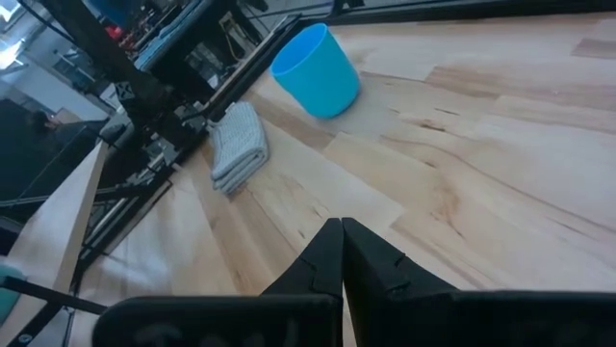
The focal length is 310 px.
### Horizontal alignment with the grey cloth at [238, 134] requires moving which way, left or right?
left

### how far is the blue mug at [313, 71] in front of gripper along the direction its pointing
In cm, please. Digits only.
27.9

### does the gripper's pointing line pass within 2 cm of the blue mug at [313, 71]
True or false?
false

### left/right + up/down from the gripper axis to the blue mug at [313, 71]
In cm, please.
0.6 to the left, then 4.1 up

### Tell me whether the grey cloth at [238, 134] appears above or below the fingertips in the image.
above

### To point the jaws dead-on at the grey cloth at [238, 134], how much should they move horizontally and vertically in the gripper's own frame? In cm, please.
12.9 to the left, then 6.3 down

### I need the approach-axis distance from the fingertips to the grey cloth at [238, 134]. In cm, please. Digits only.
41.5

